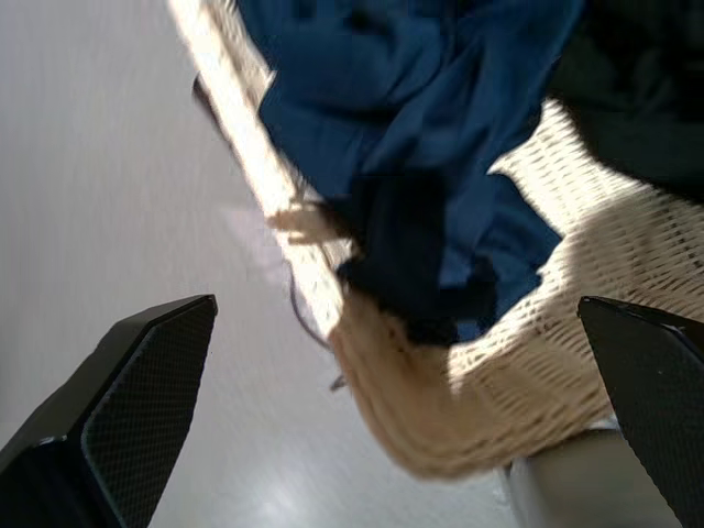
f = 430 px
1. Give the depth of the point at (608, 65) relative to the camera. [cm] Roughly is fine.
Around 25 centimetres.
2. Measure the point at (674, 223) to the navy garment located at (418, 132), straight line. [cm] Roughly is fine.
Around 16 centimetres.
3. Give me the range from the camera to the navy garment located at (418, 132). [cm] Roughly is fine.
Around 24 centimetres.
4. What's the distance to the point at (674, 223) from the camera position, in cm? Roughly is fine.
Around 25 centimetres.
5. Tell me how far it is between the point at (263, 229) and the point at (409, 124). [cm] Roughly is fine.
Around 40 centimetres.
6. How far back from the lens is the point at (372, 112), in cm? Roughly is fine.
Around 25 centimetres.
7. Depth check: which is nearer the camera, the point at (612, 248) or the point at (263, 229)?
The point at (612, 248).
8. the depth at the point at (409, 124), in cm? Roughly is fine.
Around 24 centimetres.
